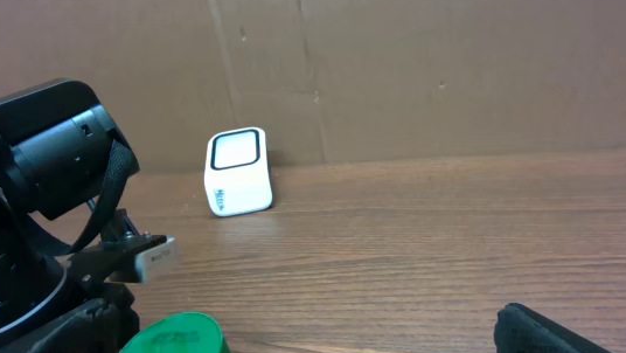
[request] What depth would a depth sensor at the camera report for the surface at <366, 28> (cm)? Return JSON.
[reply] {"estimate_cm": 54.8}
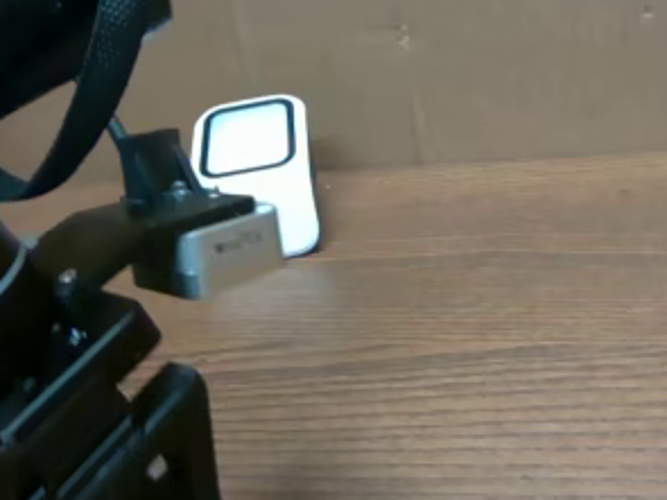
[request] What depth would a depth sensor at the camera report for the surface at <270, 37> (cm)? Return JSON.
[reply] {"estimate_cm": 63.3}
